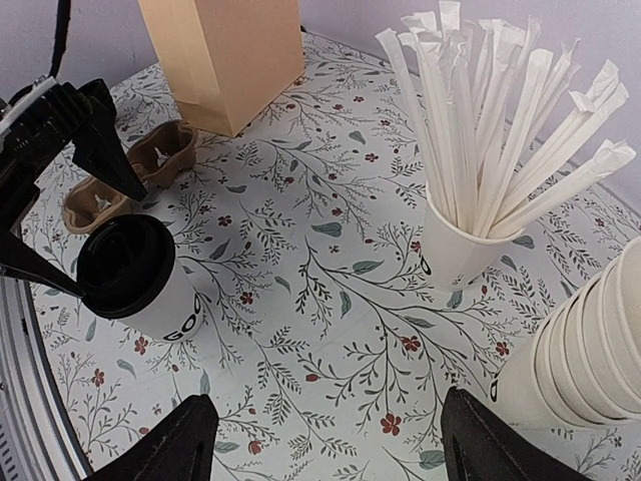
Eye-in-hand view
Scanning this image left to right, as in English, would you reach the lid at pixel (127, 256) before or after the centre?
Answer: before
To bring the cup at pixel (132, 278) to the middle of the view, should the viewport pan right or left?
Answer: left
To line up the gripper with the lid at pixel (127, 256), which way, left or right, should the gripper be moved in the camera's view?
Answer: left
